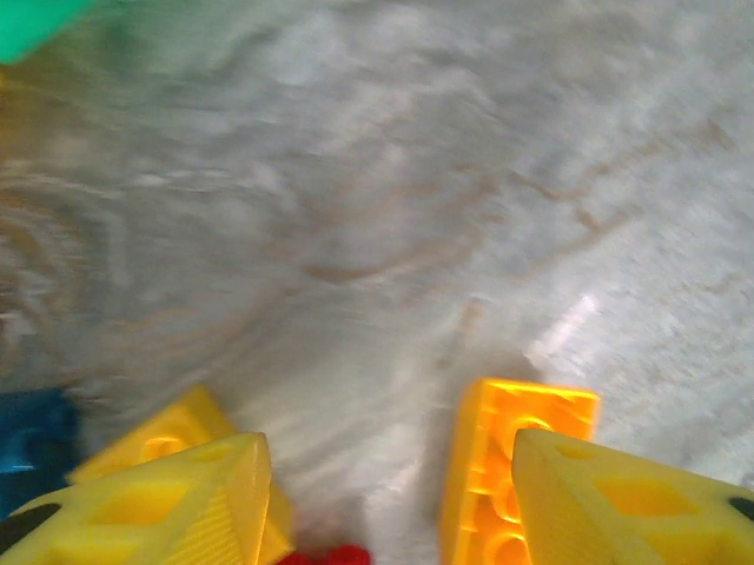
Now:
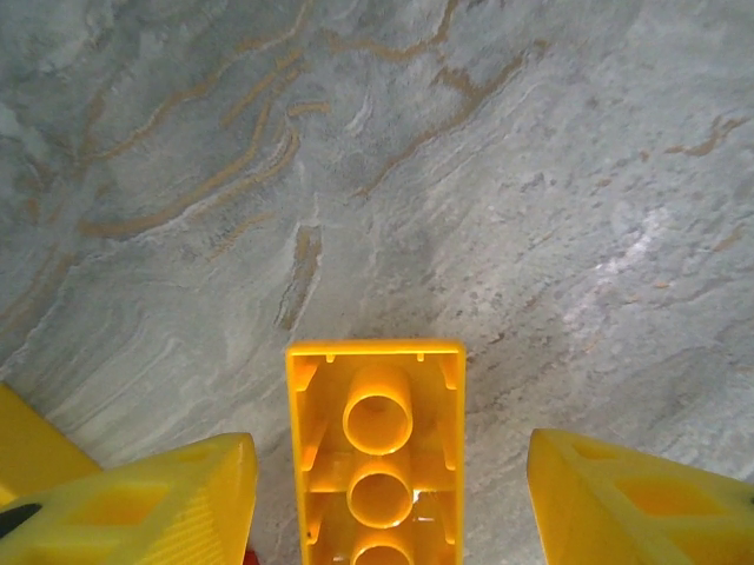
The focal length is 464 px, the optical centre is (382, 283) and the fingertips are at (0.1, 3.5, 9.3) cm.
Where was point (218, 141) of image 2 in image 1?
[424, 227]
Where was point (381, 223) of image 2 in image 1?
[522, 303]
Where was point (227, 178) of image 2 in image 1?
[424, 253]
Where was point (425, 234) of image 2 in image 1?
[548, 315]
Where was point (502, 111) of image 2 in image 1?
[609, 244]
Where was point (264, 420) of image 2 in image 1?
[409, 439]
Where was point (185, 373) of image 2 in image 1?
[357, 394]
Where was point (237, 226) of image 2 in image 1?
[423, 289]
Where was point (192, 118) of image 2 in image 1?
[409, 207]
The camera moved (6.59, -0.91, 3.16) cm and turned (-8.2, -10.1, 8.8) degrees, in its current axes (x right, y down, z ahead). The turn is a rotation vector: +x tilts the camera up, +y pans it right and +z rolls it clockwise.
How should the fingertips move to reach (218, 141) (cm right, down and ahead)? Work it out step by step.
Match in image 1: (424, 227)
Lens distortion: small
With the camera's turn undone = (424, 227) rotated by (8.2, 10.1, -8.8) degrees = (496, 142)
Parallax in x = 496 - 218 = 278 px
Pixels from centre = 496 - 382 = 114 px
Depth = (focal length * move right - pixels from centre * move ahead) / parallax = (464 * 6.59 - 114 * 3.16) / 278 = (3057.76 - 360.24) / 278 = 2697.52 / 278 = 9.7 cm
Right of the camera = (x - centre x) * depth / focal length = (218 - 382) * 9.7 / 464 = -3.4 cm
Down from the camera = (y - centre y) * depth / focal length = (141 - 283) * 9.7 / 464 = -3.0 cm
Offset = (right, down, depth) - fingertips = (-3.4, -3.0, 9.7) - (0.1, 3.5, 9.3) = (-3.5, -6.5, 0.4) cm
Would closing now pinch that exact spot? no
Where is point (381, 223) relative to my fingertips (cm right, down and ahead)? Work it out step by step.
Match in image 1: (522, 303)
Lens distortion: small
With the camera's turn undone = (522, 303) rotated by (8.2, 10.1, -8.8) degrees = (615, 205)
Parallax in x = 615 - 381 = 234 px
Pixels from centre = 615 - 382 = 233 px
Depth = (focal length * move right - pixels from centre * move ahead) / parallax = (464 * 6.59 - 233 * 3.16) / 234 = (3057.76 - 736.28) / 234 = 2321.48 / 234 = 9.9 cm
Right of the camera = (x - centre x) * depth / focal length = (381 - 382) * 9.9 / 464 = 0.0 cm
Down from the camera = (y - centre y) * depth / focal length = (223 - 283) * 9.9 / 464 = -1.3 cm
Offset = (right, down, depth) - fingertips = (0.0, -1.3, 9.9) - (0.1, 3.5, 9.3) = (-0.1, -4.8, 0.6) cm
Would closing now pinch that exact spot? no
